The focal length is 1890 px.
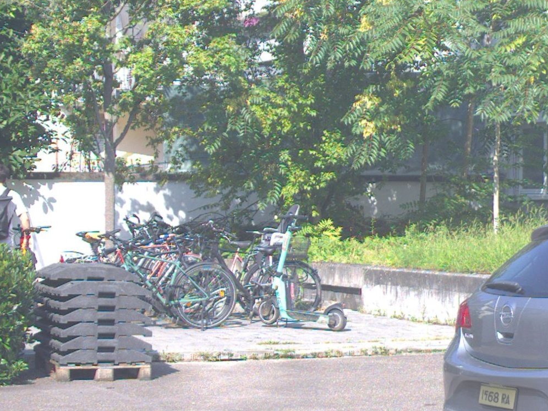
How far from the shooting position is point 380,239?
2837 centimetres

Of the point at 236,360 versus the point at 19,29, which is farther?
the point at 19,29

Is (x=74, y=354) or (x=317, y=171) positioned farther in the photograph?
(x=317, y=171)

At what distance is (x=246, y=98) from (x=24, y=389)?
1108cm

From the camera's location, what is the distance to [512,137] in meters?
27.6

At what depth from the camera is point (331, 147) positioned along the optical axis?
26.4 meters

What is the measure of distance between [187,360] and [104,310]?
2046mm

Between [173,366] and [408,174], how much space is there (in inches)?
521

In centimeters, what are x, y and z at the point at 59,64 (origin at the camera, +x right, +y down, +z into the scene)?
(-270, -177, 2391)

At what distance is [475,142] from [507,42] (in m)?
1.52

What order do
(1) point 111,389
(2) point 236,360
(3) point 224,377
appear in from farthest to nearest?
1. (2) point 236,360
2. (3) point 224,377
3. (1) point 111,389

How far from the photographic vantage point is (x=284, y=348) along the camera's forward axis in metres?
18.3

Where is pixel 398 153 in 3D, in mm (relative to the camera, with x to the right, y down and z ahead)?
(1627, -674, 24652)

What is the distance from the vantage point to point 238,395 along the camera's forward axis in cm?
1513

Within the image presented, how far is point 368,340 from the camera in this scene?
18925mm

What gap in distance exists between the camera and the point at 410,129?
2460cm

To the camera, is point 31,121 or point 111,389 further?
point 31,121

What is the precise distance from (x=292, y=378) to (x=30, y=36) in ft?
43.5

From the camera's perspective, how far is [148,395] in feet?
49.4

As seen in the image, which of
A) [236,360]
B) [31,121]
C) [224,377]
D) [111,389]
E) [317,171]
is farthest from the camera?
[31,121]

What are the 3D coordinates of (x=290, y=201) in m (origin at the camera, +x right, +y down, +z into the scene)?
(0.23, -0.06, 25.51)

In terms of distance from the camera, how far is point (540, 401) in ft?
30.4

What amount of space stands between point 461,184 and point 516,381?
661 inches
